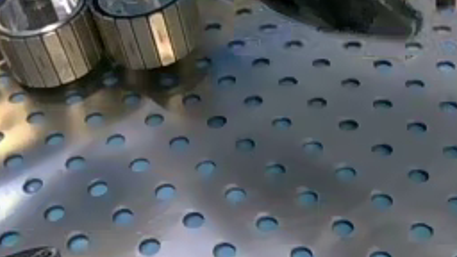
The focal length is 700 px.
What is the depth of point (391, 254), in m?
0.189
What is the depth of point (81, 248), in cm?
20.1
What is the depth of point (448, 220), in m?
0.195
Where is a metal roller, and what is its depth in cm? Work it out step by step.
Position in the image: (145, 9)
Endpoints: (100, 31), (196, 3)
Size in pixels = √((196 − 100)² + (31 − 3)²) = 100 px
True size ≈ 3.4 cm
Distance = focal length × true size ÷ size in pixels = 700 × 3.4 ÷ 100 = 23.8 cm
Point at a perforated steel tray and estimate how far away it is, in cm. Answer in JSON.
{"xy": [311, 223], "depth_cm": 19.9}
